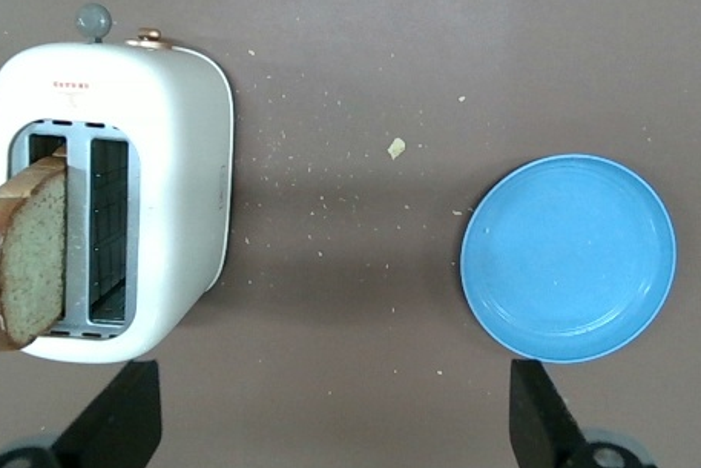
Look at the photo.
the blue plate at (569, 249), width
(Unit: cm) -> Approximately 19.6 centimeters.
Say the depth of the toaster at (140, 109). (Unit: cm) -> Approximately 38.6 centimeters.
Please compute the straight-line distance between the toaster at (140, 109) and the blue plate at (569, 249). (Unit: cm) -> Approximately 39.6 centimeters.
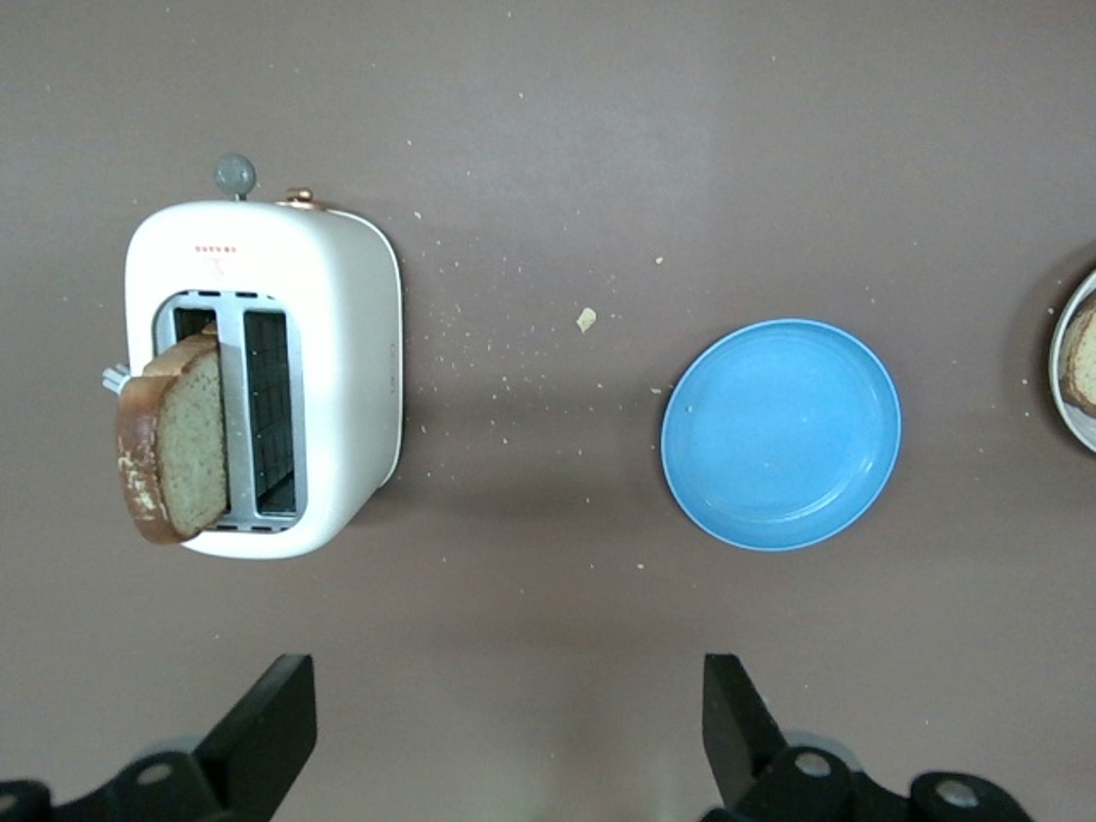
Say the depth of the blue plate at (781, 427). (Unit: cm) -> Approximately 56.0 centimeters.
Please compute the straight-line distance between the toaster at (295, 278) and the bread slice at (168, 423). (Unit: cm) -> Approximately 10.5 centimeters.
